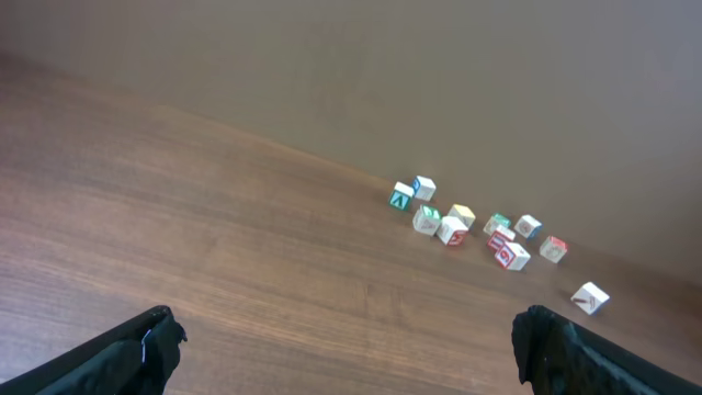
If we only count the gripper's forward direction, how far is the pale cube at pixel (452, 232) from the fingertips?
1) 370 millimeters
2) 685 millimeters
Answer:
1
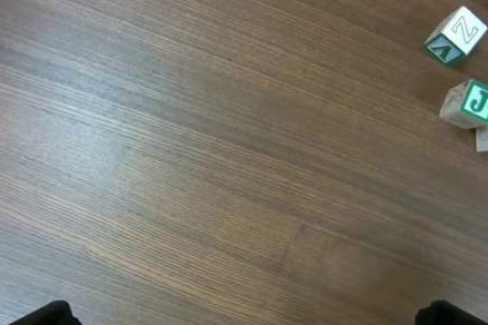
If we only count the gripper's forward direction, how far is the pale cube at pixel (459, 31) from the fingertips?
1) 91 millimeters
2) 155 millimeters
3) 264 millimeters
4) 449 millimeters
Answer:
3
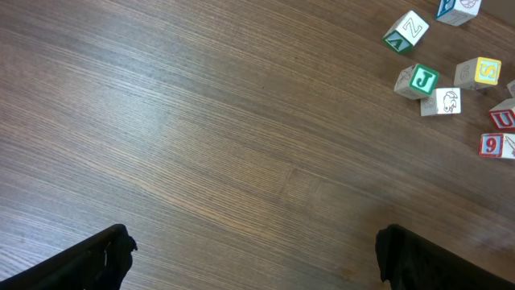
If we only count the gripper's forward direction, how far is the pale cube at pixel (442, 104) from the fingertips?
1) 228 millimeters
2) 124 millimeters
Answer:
1
